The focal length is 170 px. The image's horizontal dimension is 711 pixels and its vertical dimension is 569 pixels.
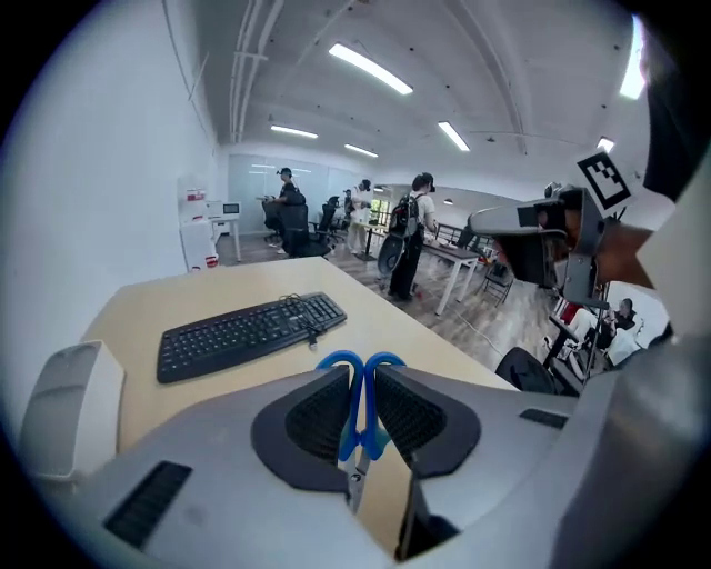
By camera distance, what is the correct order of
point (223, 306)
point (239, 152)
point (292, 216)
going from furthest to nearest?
point (239, 152) > point (292, 216) > point (223, 306)

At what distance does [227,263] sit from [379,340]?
2961 millimetres

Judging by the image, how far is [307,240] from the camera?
232.9 centimetres

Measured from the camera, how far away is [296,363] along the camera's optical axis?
0.293 meters

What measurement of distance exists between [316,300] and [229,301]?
10.39 inches

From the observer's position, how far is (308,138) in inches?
152.70

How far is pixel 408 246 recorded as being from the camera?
1.763 metres

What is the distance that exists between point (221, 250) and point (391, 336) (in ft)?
12.710

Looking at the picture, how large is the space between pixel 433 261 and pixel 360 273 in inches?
95.82

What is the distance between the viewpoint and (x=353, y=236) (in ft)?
11.875

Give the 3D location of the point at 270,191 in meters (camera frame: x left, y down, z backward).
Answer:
(2.556, -2.623, -4.096)

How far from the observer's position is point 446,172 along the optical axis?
400.8cm

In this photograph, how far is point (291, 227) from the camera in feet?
6.678

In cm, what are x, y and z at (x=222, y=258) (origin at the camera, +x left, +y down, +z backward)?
(244.5, -45.2, -248.0)

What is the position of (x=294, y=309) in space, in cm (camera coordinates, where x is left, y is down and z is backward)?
(16.7, 6.6, -40.9)

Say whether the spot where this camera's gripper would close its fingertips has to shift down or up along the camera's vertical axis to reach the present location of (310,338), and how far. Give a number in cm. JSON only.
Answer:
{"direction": "down", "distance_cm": 6.4}

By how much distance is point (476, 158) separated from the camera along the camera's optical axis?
129.93 inches

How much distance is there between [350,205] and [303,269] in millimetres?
3081

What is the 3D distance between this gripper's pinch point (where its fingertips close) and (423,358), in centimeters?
30.2

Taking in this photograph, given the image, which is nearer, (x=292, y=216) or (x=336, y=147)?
(x=292, y=216)

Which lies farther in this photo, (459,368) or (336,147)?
(336,147)

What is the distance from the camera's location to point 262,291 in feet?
1.639

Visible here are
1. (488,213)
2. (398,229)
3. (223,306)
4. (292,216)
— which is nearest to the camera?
(488,213)

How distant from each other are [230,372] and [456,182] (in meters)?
5.582

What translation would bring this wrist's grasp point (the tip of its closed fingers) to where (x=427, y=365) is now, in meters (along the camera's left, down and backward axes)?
(-0.138, 0.126, -0.225)

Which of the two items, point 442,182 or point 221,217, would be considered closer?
point 221,217

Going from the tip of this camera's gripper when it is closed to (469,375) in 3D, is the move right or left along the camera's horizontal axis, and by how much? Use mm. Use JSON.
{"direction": "right", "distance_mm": 237}
